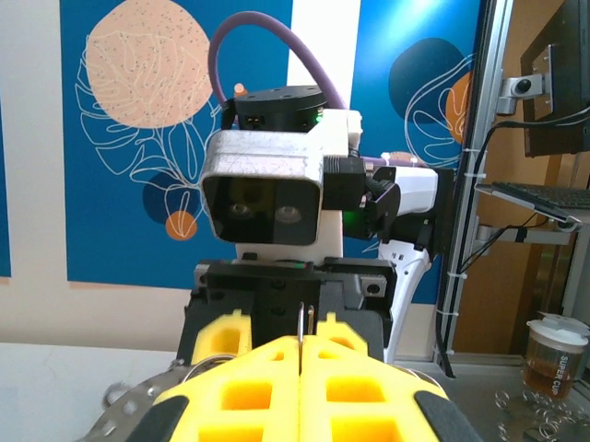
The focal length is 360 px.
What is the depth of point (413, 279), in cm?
47.2
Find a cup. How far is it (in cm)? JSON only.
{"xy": [558, 338], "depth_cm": 66.3}
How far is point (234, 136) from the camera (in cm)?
13.2
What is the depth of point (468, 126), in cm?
70.0
